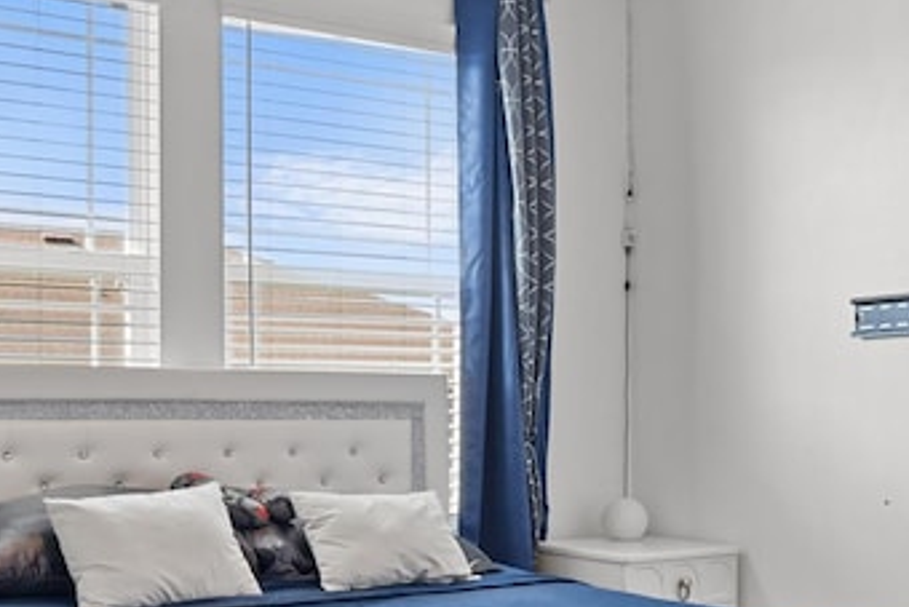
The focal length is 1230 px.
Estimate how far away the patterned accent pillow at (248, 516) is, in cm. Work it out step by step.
Edges: (198, 472), (305, 581)
Actual size ≈ 40.4 cm
Size in pixels = sqrt((305 - 198)^2 + (581 - 472)^2) = 153 px
Distance = focal length * actual size / size in pixels = 1230 * 40.4 / 153 = 324.8 cm
